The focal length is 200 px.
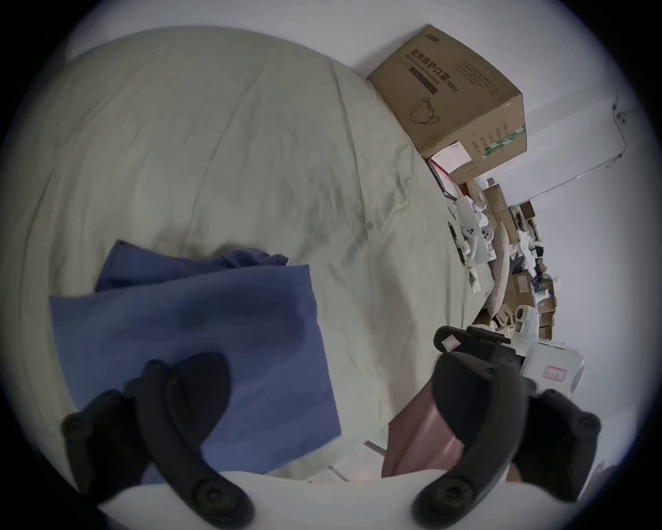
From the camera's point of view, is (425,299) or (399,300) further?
(425,299)

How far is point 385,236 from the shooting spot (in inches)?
11.90

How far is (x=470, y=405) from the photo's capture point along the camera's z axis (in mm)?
51

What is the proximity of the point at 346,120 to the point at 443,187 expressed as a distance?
0.456m

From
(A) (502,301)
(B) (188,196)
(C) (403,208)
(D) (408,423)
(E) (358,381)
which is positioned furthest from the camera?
(A) (502,301)

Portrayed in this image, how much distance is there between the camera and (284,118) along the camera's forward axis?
9.96 inches

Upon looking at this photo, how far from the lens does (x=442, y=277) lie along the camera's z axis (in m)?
0.393

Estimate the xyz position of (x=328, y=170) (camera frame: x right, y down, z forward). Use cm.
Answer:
(-0.4, -14.3, 27.1)

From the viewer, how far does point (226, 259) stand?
0.147 m

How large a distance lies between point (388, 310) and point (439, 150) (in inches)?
27.03

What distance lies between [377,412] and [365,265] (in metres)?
0.198

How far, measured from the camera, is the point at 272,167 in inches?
8.47

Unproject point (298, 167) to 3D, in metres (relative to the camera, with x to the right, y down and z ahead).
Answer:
(-0.043, -0.131, 0.239)

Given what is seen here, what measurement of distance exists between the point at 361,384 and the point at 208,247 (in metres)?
0.218

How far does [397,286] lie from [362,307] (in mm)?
83

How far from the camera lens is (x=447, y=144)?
0.554 metres

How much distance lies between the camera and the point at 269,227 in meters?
0.194

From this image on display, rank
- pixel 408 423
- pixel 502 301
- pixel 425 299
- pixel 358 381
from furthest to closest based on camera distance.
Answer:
pixel 502 301 > pixel 425 299 > pixel 408 423 > pixel 358 381

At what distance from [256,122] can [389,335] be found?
357mm

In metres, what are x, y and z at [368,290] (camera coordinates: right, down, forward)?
(0.048, 0.031, 0.249)

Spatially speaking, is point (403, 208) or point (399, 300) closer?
point (399, 300)

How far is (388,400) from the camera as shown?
218 millimetres

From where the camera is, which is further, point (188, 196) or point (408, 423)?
point (408, 423)
